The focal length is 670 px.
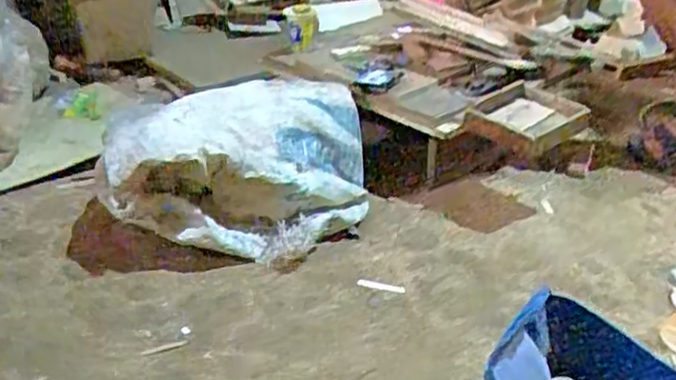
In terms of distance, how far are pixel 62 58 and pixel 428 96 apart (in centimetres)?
106.9

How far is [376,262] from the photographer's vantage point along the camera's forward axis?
3.653 ft

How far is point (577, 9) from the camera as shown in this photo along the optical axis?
1857 mm

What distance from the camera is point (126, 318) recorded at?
0.952 metres

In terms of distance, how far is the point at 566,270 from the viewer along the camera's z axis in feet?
3.522

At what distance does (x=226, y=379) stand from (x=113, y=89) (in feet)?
3.904

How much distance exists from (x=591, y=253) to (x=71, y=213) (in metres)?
0.878

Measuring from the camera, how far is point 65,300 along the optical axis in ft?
3.170

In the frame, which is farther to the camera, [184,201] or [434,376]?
[184,201]

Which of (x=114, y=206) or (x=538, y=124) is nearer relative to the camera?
(x=114, y=206)

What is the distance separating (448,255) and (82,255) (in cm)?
60.9

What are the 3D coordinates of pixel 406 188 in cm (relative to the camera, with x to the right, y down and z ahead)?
(12.7, 0.0, 135.6)

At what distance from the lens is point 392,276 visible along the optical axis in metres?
1.089

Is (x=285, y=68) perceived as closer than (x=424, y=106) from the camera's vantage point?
No

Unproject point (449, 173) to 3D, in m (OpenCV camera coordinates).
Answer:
(0.205, -0.026, 1.333)

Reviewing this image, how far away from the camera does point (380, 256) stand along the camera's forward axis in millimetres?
1128

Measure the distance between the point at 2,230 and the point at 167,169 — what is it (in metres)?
0.436

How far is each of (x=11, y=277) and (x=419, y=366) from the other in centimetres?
63.4

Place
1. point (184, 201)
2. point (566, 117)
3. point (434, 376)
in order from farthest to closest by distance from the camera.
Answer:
1. point (566, 117)
2. point (184, 201)
3. point (434, 376)

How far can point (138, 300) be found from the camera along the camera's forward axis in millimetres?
992

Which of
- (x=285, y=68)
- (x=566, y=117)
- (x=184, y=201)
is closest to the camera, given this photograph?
(x=184, y=201)

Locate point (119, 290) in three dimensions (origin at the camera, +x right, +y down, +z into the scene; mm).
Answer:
(-340, 155, 1004)

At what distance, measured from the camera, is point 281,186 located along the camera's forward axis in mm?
1083
